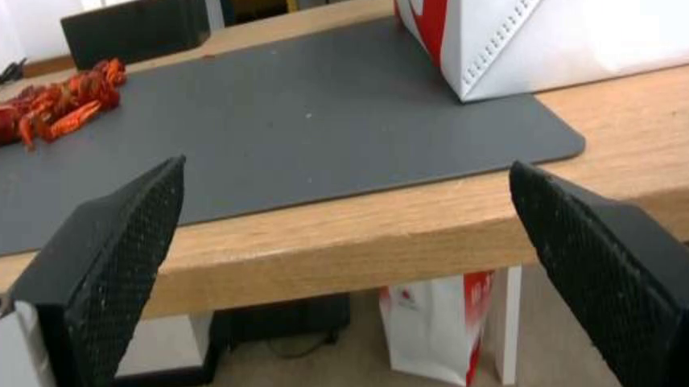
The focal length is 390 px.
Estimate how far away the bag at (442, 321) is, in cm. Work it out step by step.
Physical size ≈ 25.5 cm
Edges: (380, 308), (482, 330)
Size in the image = sqrt((482 - 380)^2 + (330 - 308)^2) = 104 px
Depth = focal length * physical size / size in the image = 390 * 25.5 / 104 = 95.6 cm
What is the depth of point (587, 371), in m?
0.976
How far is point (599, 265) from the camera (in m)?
0.085
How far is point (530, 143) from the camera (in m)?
0.214
